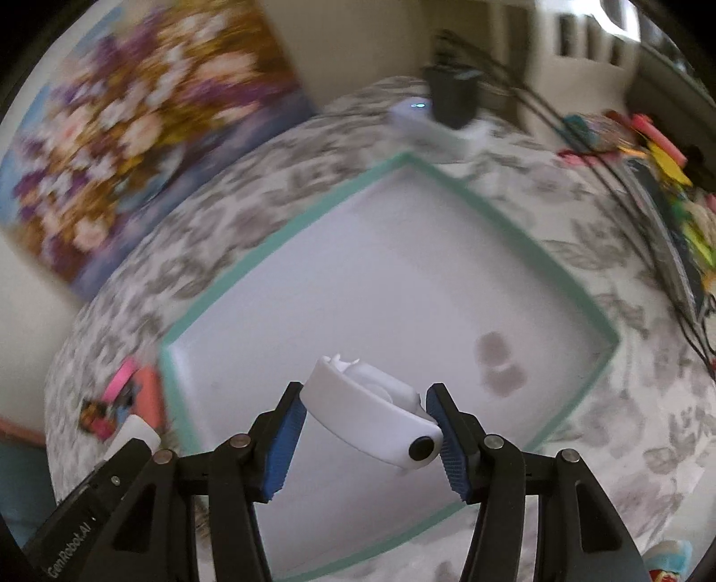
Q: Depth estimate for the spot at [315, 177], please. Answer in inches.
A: 10.7in.
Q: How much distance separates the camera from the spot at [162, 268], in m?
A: 0.297m.
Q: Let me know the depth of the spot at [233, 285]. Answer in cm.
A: 21.8cm.
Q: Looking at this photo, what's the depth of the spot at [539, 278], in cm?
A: 16.9cm.
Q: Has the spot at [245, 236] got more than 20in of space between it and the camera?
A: No.
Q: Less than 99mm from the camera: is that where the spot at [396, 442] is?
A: Yes.
